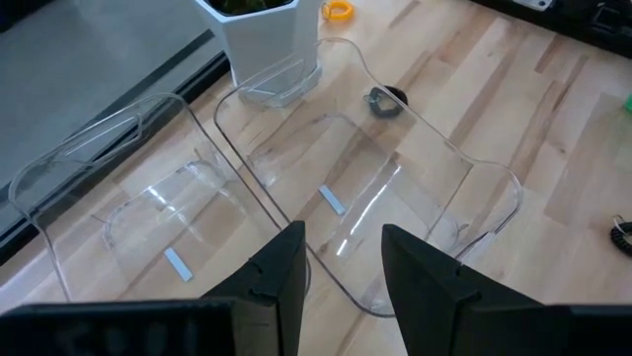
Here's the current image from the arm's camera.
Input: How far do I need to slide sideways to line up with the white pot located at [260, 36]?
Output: left: 7.4 cm
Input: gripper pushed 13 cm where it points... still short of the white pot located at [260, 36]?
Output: yes
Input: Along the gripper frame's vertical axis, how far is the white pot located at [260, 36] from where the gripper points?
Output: up: 8.5 cm
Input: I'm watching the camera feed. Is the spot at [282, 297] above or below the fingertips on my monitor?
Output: below
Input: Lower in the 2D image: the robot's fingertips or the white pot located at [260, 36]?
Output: the robot's fingertips
